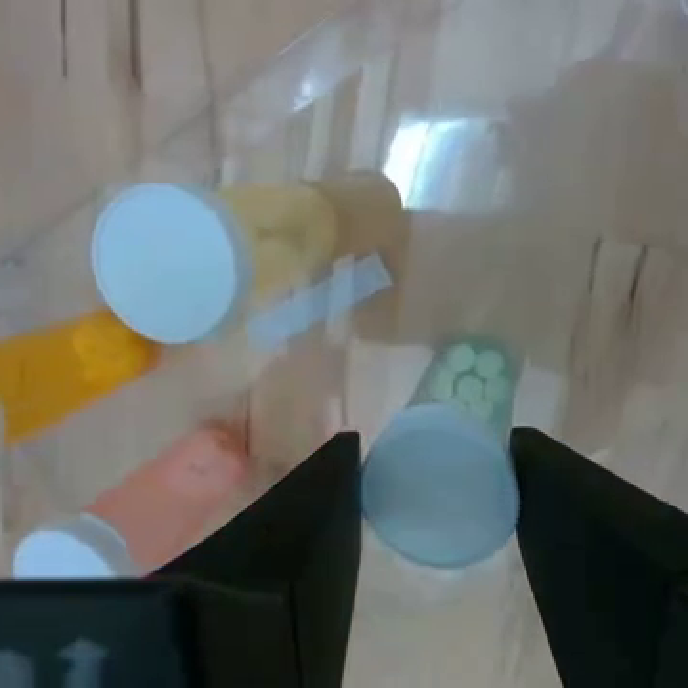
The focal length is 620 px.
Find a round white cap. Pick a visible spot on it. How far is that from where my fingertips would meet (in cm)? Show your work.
Where the fingertips would meet: at (433, 458), depth ≈ 11.0 cm
Round white cap: at (71, 551), depth ≈ 12.8 cm
Ahead = object depth - fingertip depth = 12.8 - 11.0 = 1.8 cm
Right of the fingertips ≈ -7.4 cm
Down from the fingertips ≈ 2.3 cm
Straight-line distance = √(ahead² + right² + down²) = √(1.8² + (-7.4)² + 2.3²) = 8.0 cm
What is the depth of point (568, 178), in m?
0.141
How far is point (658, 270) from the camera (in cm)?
14.1
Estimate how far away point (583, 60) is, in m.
0.133
